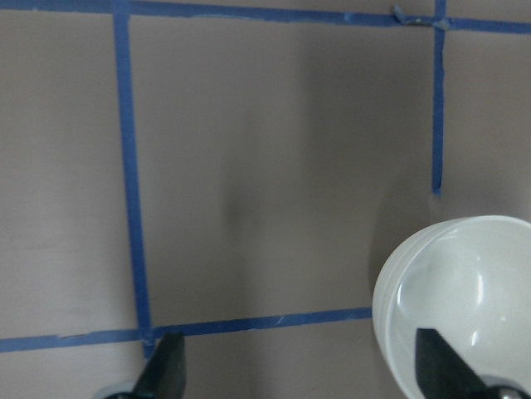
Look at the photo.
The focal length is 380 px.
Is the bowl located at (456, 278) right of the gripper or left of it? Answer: For the bowl located at (456, 278), it's right.
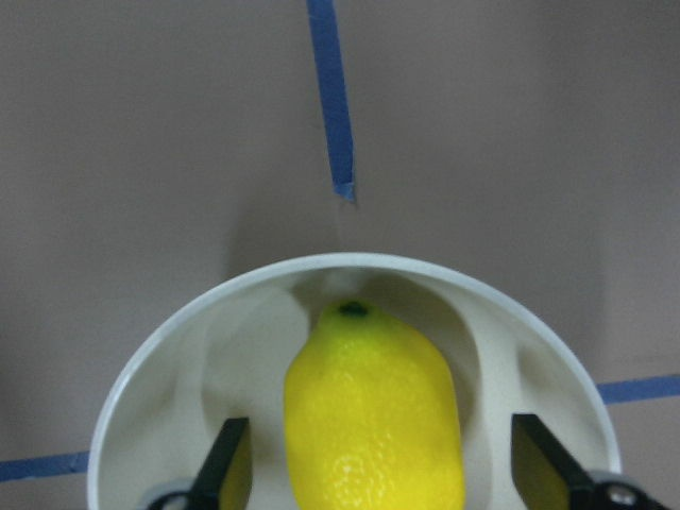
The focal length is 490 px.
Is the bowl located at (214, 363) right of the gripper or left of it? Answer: For the bowl located at (214, 363), it's left.
